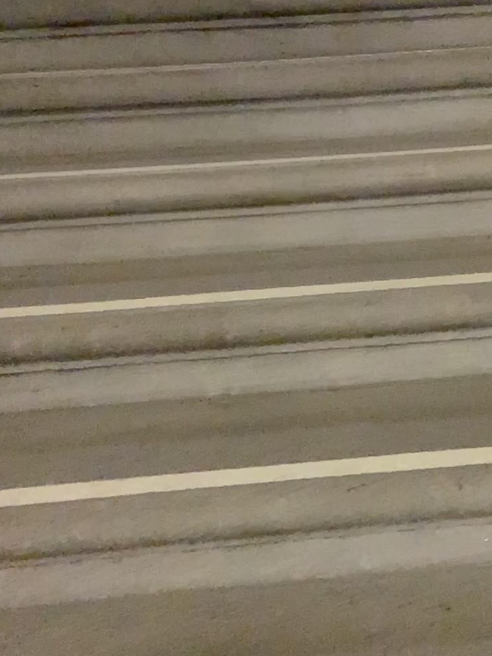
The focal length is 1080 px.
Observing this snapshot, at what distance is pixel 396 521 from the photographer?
1351 mm

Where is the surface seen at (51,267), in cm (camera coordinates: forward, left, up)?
(180, 32, 10)

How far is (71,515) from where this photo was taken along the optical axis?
1327 mm

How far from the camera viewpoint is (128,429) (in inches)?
60.5

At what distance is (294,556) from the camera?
1.36 meters

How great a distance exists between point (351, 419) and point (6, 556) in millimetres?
504

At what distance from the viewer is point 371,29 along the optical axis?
7.54 ft

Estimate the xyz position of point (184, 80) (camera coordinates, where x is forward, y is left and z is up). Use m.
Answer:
(2.14, 0.12, 0.48)

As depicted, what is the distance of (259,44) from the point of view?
87.7 inches

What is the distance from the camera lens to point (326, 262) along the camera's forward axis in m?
1.75

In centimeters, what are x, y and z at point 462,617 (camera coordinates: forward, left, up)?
(128, -26, -35)

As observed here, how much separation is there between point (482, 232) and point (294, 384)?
44cm

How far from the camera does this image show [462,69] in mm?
2207

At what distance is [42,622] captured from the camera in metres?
1.34
